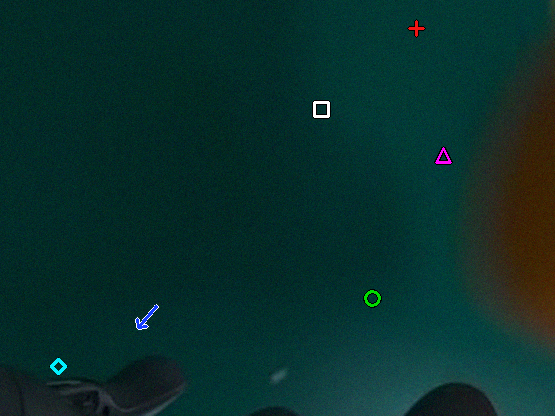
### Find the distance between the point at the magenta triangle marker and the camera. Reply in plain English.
The point at the magenta triangle marker lies at roughly 256 millimeters from the camera.

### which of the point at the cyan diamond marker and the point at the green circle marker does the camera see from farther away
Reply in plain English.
Out of the point at the cyan diamond marker and the point at the green circle marker, the one further from the camera is the point at the green circle marker.

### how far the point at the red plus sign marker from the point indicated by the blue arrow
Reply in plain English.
Between the point at the red plus sign marker and the point indicated by the blue arrow, the distance is 113 millimeters.

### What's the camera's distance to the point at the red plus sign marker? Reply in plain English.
The distance between the lens and the point at the red plus sign marker is 231 millimeters.

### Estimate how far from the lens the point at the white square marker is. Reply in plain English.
The z-distance from the camera to the point at the white square marker is 227 millimeters.

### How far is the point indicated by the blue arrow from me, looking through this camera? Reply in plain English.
From the look of it, the point indicated by the blue arrow is 226 millimeters from the camera.

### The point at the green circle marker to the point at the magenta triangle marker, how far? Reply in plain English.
Going straight from the point at the green circle marker to the point at the magenta triangle marker covers 51 millimeters.

